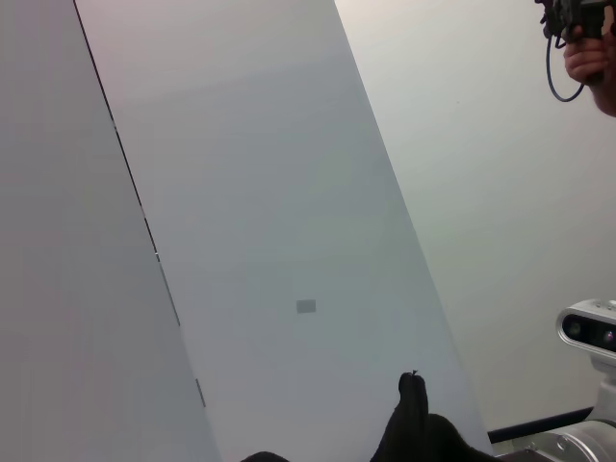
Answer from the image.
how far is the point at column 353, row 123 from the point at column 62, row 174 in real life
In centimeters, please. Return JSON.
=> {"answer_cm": 44.5}
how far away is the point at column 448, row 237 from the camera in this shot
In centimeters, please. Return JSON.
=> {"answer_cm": 173.2}
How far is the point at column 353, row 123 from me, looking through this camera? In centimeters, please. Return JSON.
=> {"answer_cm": 94.8}
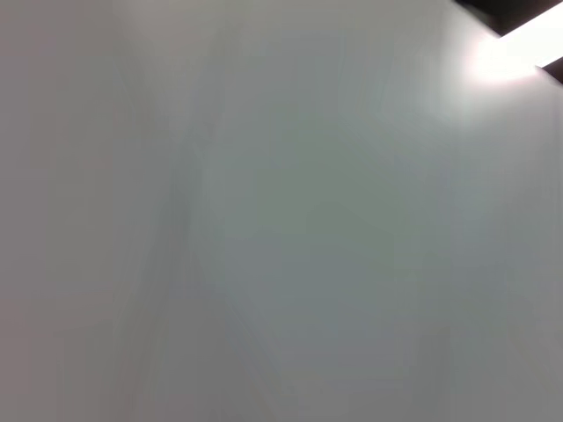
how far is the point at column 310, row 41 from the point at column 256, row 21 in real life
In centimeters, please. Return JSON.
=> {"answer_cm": 7.0}
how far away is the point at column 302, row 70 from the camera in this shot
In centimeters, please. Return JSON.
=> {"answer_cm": 55.8}
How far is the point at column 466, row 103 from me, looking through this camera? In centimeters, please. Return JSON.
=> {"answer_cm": 73.2}
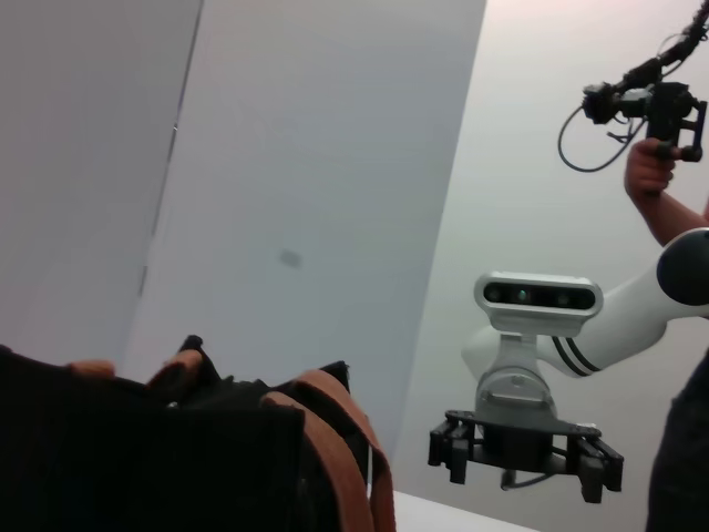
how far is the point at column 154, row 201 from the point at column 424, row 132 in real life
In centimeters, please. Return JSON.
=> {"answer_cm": 39.9}
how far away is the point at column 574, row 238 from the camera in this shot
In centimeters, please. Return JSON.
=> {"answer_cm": 164.8}
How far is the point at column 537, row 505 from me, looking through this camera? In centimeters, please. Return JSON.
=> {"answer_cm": 174.3}
